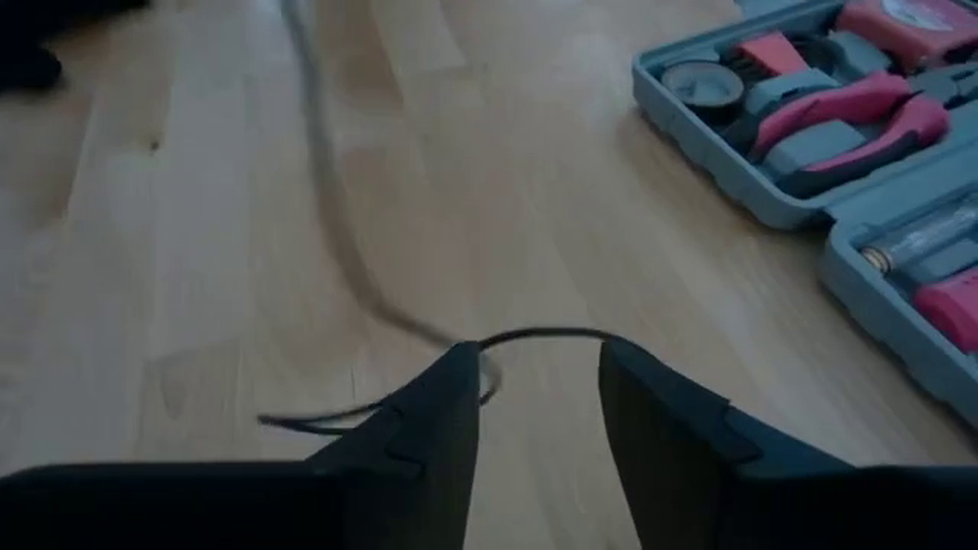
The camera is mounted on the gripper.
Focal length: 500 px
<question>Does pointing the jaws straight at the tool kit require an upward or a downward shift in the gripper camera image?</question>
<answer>up</answer>
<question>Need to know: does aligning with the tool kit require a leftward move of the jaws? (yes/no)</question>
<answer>no</answer>
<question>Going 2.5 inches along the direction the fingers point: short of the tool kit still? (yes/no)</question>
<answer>yes</answer>
